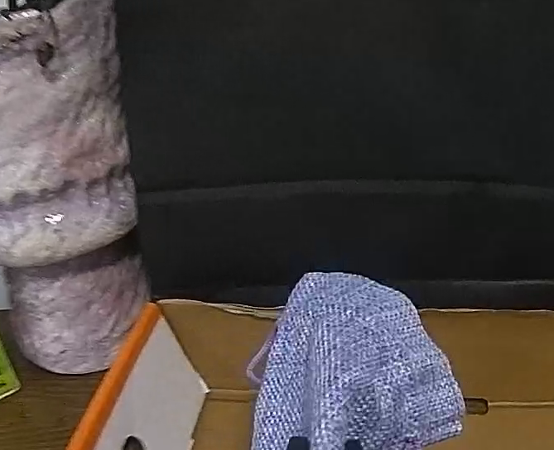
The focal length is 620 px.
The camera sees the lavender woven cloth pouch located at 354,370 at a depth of 16 centimeters.
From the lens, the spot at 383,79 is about 31 centimeters away.
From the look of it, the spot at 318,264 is 35 centimeters from the camera.
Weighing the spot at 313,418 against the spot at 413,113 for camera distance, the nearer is the spot at 313,418.
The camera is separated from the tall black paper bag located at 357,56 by 30 centimeters.
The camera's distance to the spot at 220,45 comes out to 31 centimeters.
